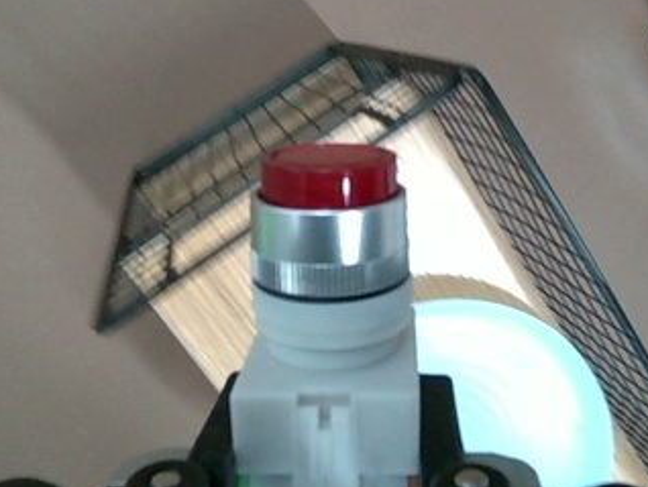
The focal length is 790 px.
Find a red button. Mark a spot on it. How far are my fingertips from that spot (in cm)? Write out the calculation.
Where the fingertips would meet: pixel (337, 448), depth ≈ 16.4 cm
Red button: pixel (306, 176), depth ≈ 13.2 cm
Forward = object depth - fingertip depth = 13.2 - 16.4 = -3.2 cm
Right of the fingertips ≈ -0.3 cm
Down from the fingertips ≈ -5.8 cm
Distance = √(forward² + right² + down²) = √((-3.2)² + (-0.3)² + (-5.8)²) = 6.6 cm
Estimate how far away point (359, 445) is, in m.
0.129
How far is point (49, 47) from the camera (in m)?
0.471
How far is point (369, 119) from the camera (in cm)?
31.0
